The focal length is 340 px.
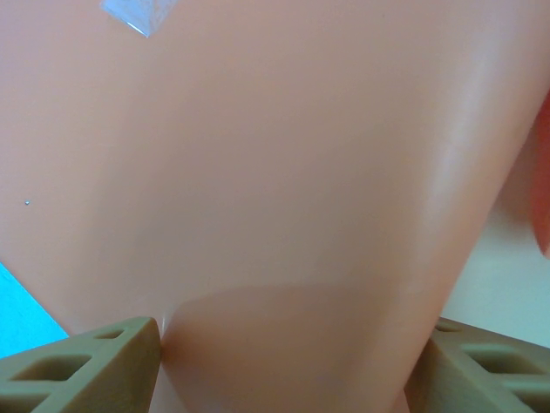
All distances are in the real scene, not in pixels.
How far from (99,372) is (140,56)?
0.09 m

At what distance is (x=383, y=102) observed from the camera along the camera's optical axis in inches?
3.09

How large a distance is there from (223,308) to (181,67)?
70mm

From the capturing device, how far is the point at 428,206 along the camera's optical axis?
7.4 centimetres

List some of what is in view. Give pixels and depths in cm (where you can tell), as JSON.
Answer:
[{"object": "paper", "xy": [546, 189]}, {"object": "pale pink gift box", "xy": [284, 172], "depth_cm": 8.8}]

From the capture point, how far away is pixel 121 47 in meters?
0.11

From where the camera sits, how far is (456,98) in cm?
7.1

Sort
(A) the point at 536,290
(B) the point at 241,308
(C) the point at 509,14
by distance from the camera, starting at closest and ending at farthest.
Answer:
(C) the point at 509,14 < (B) the point at 241,308 < (A) the point at 536,290

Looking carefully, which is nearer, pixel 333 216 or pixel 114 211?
pixel 333 216

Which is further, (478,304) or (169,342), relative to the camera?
(478,304)

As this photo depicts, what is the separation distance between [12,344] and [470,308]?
29.4cm

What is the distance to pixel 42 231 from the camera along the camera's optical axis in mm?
124

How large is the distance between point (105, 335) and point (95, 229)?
4.5 cm

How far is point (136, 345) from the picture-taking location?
0.264 feet

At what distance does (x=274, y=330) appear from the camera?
87mm

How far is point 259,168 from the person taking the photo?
0.09 meters

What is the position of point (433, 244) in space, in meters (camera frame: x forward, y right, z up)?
(0.075, 0.035, -0.008)

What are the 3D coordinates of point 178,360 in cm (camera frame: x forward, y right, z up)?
(9.4, -2.7, -4.3)
